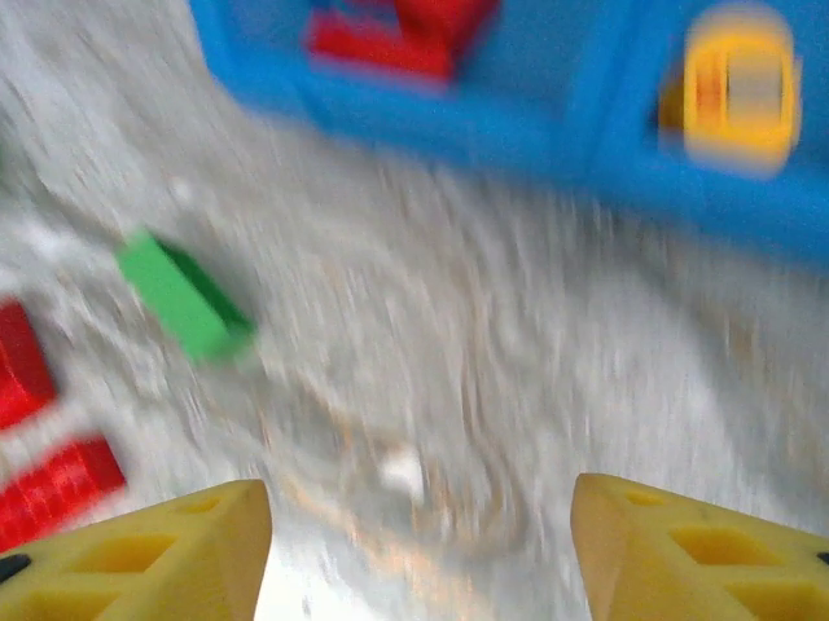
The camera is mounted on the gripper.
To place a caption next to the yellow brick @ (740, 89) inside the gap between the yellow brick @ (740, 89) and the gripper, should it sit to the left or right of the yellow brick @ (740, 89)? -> left
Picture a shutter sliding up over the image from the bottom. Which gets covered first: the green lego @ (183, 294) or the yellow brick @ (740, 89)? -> the green lego
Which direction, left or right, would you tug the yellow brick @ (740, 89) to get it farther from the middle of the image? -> right
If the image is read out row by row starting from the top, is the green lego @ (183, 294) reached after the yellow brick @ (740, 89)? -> yes
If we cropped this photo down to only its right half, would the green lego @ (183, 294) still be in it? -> no
